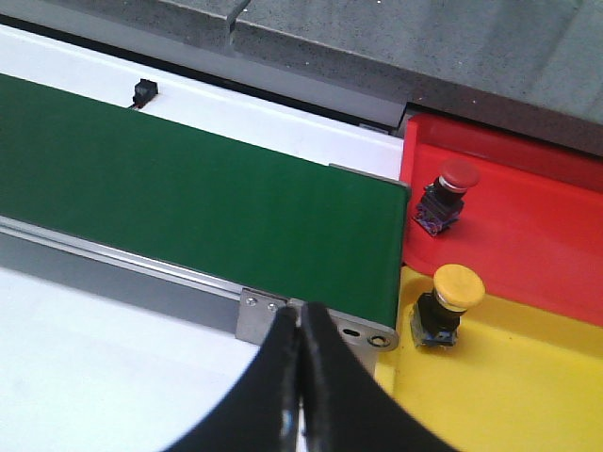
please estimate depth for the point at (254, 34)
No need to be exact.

Roughly 54 centimetres from the viewpoint.

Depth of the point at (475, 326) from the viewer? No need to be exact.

41 centimetres, roughly.

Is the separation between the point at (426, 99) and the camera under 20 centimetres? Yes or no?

no

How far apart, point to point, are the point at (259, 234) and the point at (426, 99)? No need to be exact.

Just about 29 centimetres.

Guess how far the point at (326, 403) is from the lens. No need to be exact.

7 centimetres or so.

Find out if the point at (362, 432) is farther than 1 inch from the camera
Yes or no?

yes

